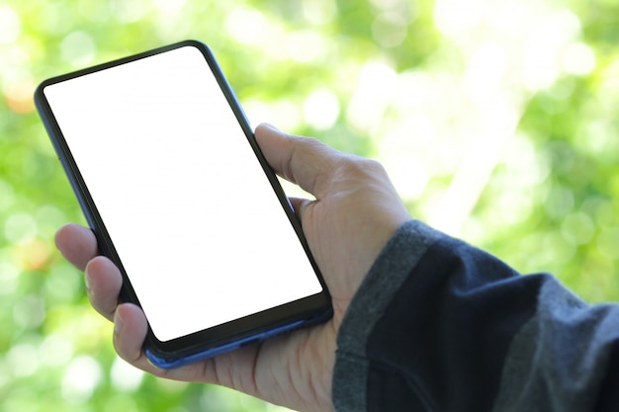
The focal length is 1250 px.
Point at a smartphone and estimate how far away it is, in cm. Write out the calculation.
Location: (183, 201)
Endpoints: (103, 64), (263, 337)
Size in the image = sqrt((263 - 103)^2 + (337 - 64)^2) = 316 px
Actual size: about 13.2 cm
Depth = focal length * actual size / size in the image = 1250 * 13.2 / 316 = 52.2 cm
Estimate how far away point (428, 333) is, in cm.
45.1
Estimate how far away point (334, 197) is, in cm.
51.0
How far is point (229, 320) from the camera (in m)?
0.499
